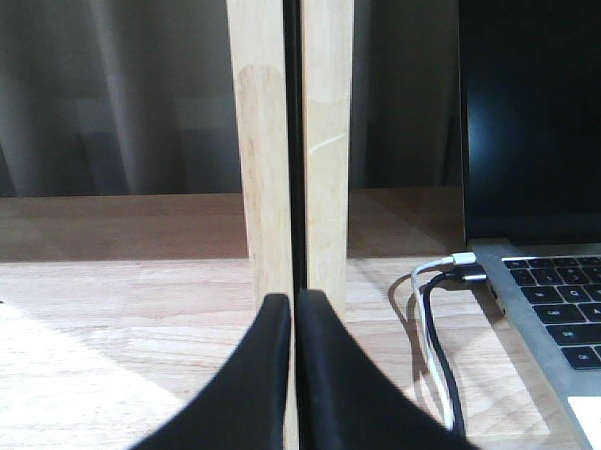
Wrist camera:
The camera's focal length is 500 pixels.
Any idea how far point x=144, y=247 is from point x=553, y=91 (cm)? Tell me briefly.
approx 36.7cm

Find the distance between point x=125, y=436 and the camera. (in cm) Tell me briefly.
Point x=125, y=436 sits about 28.1cm away.

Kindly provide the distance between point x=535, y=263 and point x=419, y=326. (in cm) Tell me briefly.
10.9cm or so.

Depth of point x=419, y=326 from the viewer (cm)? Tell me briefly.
Point x=419, y=326 sits about 34.9cm away.

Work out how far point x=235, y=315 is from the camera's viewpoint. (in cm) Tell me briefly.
Close to 36.3cm.

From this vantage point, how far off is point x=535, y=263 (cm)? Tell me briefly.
The camera is 38.4cm from point x=535, y=263.

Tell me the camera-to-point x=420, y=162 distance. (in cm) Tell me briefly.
Close to 59.1cm.

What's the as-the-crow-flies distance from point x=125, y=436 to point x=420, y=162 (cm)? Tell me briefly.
About 43.3cm.

